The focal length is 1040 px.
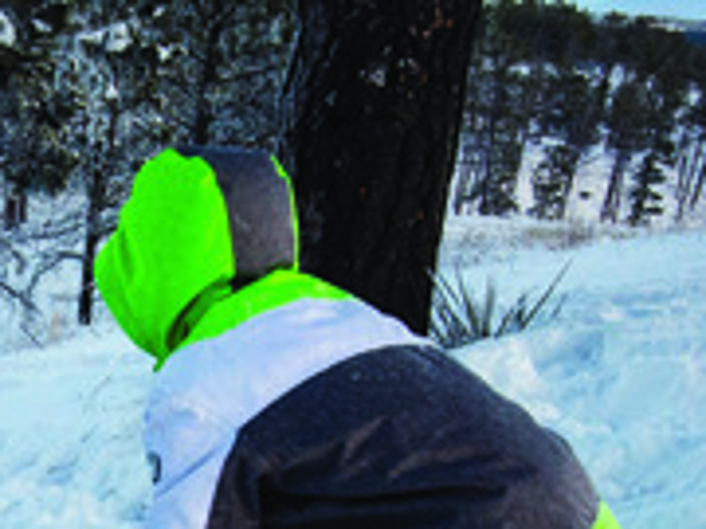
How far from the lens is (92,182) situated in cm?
1846

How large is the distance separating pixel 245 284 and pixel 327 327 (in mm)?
244

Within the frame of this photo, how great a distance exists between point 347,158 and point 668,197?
76.6 meters

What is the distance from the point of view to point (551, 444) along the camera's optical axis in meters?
2.18

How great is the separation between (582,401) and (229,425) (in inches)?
118

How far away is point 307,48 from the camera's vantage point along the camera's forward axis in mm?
3893

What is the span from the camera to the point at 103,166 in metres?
18.3

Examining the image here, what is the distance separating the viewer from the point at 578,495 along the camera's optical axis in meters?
2.14

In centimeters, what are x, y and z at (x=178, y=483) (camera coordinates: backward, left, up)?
(-203, 34, -43)

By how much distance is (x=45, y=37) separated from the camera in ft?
47.7

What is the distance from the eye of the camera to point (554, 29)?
2827 inches

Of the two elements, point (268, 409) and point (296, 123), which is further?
point (296, 123)

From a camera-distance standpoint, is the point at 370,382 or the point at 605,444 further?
the point at 605,444

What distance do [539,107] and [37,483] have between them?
67187 millimetres

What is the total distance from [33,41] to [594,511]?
13.2 m

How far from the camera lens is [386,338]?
7.05 ft

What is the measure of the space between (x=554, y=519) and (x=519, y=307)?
13.5ft

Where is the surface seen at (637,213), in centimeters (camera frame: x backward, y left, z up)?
(-5617, -1207, 225)

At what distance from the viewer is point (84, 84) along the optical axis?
14.7 metres

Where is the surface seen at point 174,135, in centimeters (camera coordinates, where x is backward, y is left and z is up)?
(-1973, 342, 245)
